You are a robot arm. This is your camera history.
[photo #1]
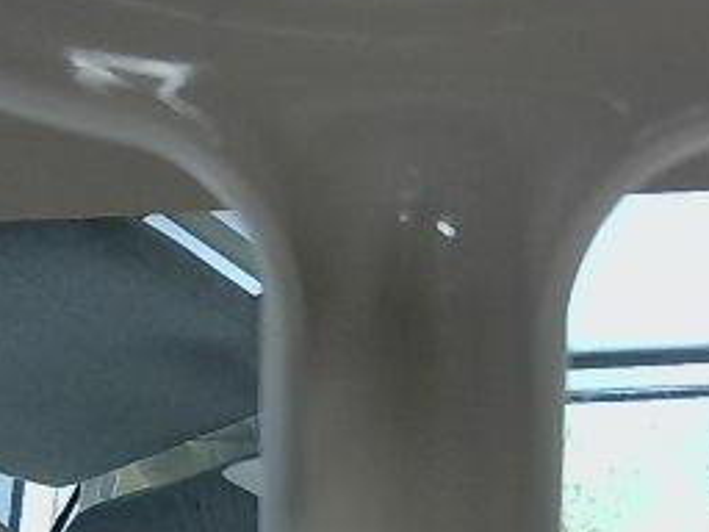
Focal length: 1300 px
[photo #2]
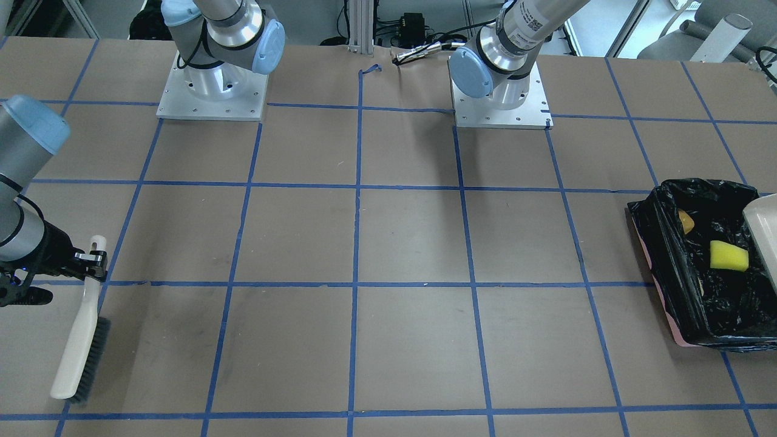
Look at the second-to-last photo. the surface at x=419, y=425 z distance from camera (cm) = 13.5
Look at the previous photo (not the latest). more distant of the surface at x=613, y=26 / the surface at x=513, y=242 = surface at x=613, y=26
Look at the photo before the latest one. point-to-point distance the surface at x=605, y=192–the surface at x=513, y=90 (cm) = 1.7
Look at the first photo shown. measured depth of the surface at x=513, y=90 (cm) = 14.9
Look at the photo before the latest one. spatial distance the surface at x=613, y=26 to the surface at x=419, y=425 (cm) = 5.7
